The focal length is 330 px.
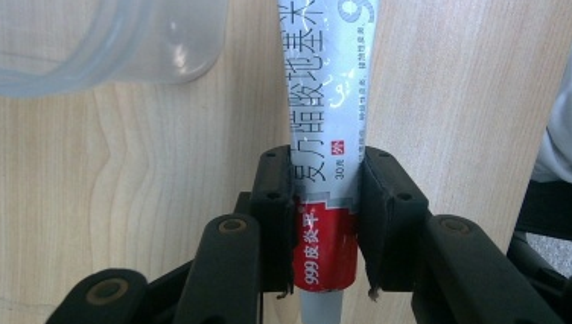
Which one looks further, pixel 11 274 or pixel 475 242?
pixel 11 274

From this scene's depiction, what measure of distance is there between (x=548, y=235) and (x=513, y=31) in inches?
10.75

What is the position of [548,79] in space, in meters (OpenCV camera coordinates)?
(0.136, -0.043, 0.167)

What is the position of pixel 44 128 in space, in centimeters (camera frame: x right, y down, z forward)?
(-14.8, -2.1, 20.5)

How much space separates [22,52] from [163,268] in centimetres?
15.4

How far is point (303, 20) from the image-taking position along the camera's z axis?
0.069 metres

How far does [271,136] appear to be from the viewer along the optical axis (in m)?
0.190

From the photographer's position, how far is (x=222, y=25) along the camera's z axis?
179 mm

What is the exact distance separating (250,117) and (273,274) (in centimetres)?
12.1

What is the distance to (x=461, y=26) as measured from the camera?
6.56 inches

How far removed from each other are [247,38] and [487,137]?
141 mm

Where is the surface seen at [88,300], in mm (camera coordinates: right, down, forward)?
(-33, 23, 55)

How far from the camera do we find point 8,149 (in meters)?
0.210

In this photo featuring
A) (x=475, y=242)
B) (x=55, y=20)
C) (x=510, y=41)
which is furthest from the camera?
(x=55, y=20)

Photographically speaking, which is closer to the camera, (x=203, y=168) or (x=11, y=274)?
(x=203, y=168)

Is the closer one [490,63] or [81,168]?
[490,63]

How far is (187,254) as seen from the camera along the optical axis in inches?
8.36

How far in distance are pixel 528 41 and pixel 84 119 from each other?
0.821ft

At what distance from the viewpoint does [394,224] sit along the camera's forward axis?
74 millimetres

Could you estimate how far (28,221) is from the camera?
220 mm

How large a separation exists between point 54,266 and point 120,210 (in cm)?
6.8

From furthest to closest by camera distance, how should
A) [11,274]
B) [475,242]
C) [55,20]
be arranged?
[11,274] → [55,20] → [475,242]

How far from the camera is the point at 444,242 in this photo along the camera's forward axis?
0.066 m
